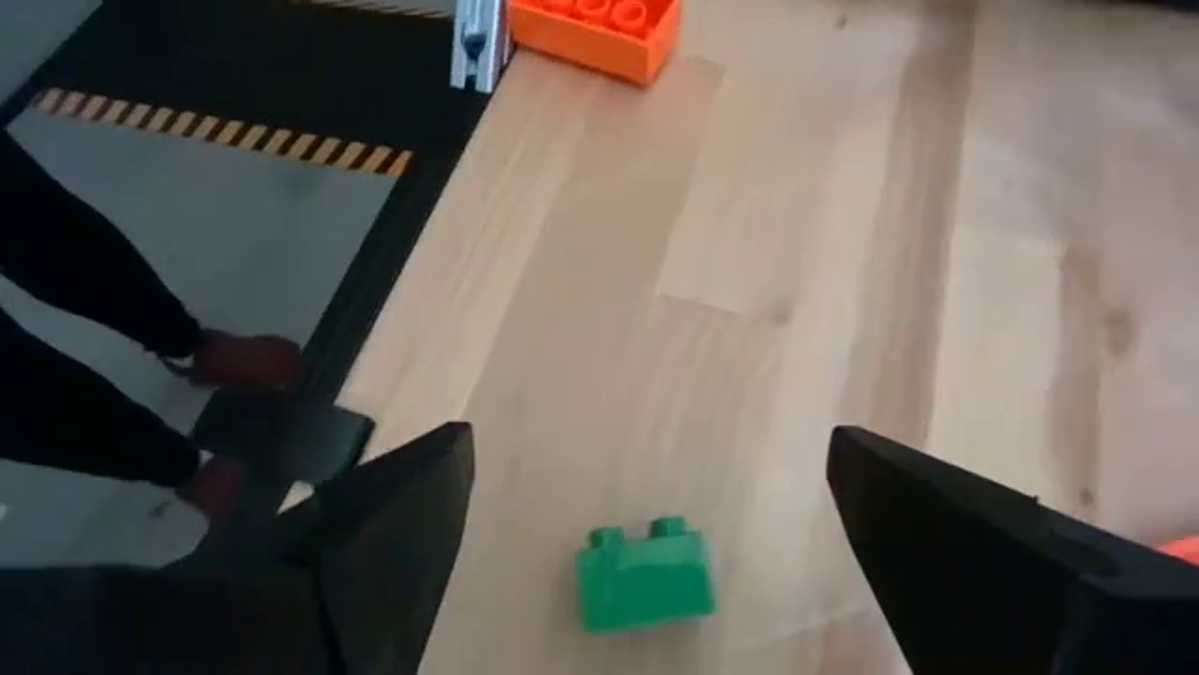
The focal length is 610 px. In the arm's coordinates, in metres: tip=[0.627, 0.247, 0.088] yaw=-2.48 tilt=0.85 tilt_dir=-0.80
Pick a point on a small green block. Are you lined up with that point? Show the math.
Small green block: at (643, 576)
Where the gripper would land, going straight down: (671, 507)
Error right in the picture ≈ -0.007 m
Error up in the picture ≈ -0.017 m
Picture right, in the arm's axes = (cos(yaw), sin(yaw)) = (cos(-2.48), sin(-2.48)) = (-0.789, -0.614)
Picture up, in the arm's axes = (-sin(yaw), cos(yaw)) = (0.614, -0.789)
Move = error right × picture right + error up × picture up = -0.007 × (-0.789, -0.614) + (-0.017) × (0.614, -0.789) = (-0.005, 0.018) m
New position = tip + move = (0.627, 0.247) + (-0.005, 0.018) = (0.622, 0.265) m
Distance to move = √((-0.005)² + 0.018²) = 0.019 m
Lined up (within 0.02 m)? 0.019 < 0.02, so yes
